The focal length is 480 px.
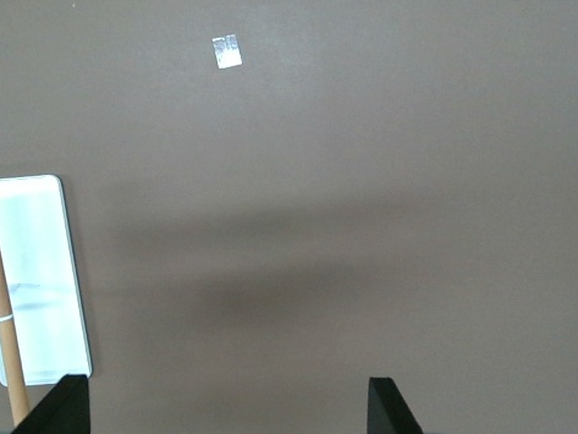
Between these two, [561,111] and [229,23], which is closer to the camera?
[229,23]

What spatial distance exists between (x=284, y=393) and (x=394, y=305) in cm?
16.3

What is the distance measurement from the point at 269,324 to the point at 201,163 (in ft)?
0.642

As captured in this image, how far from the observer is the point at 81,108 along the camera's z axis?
0.479 m

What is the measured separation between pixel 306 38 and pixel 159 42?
149mm

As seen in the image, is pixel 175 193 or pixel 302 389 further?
pixel 302 389

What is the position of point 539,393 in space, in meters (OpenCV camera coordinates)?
(0.291, 0.205, 0.570)

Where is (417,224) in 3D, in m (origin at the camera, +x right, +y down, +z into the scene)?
(0.138, 0.008, 0.523)

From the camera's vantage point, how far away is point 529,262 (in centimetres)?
53.8

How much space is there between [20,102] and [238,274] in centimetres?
29.5

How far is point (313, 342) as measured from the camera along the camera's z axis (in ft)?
1.784

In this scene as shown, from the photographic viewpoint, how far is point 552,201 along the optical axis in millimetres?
525

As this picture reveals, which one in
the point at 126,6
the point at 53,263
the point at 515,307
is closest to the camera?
the point at 126,6

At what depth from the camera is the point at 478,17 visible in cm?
48.4

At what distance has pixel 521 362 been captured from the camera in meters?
0.561

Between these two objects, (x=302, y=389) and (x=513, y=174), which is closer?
(x=513, y=174)

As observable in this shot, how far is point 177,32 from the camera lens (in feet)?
1.541

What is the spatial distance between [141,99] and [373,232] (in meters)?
0.284

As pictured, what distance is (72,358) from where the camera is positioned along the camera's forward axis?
529mm

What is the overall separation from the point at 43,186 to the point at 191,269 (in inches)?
7.15

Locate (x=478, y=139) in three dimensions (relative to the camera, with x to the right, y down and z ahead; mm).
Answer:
(199, -81, 508)

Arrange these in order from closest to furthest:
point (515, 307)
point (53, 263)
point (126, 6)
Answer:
1. point (126, 6)
2. point (53, 263)
3. point (515, 307)

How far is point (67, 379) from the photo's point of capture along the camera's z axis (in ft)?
0.457
